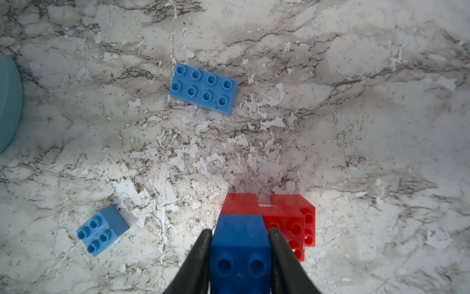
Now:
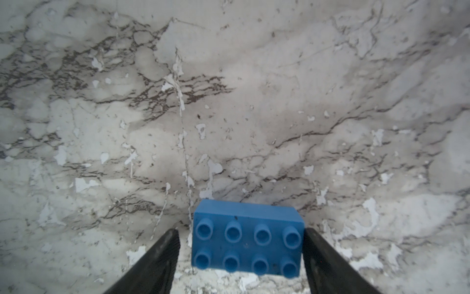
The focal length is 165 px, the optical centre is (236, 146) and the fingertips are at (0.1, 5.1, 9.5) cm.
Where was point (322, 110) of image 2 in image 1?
[256, 27]
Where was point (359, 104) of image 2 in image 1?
[278, 26]
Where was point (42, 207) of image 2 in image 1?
[81, 68]
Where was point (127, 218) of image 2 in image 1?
[132, 79]
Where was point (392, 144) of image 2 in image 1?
[295, 51]
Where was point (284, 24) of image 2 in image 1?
out of view
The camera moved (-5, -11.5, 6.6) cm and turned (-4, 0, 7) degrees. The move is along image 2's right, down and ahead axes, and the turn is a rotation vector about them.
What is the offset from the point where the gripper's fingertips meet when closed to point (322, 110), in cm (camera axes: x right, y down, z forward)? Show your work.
Match in image 1: (256, 27)
Lens distortion: small, but non-square pixels can throw off triangulation
Estimated depth ≈ 10.7 cm
Right of the camera ≈ 5.6 cm
Down from the camera ≈ -2.1 cm
From the fingertips = (right, down, depth) - fingertips = (5.6, -2.1, 10.7) - (0.1, 5.1, 9.5) = (5.5, -7.2, 1.2) cm
Between the fingers? no
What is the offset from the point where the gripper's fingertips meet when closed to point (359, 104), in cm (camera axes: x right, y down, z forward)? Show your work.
Match in image 1: (278, 26)
Lens distortion: small, but non-square pixels can throw off triangulation
Estimated depth ≈ 10.6 cm
Right of the camera ≈ 7.9 cm
Down from the camera ≈ -2.5 cm
From the fingertips = (right, down, depth) - fingertips = (7.9, -2.5, 10.6) - (0.1, 5.1, 9.5) = (7.8, -7.6, 1.1) cm
Between the fingers? no
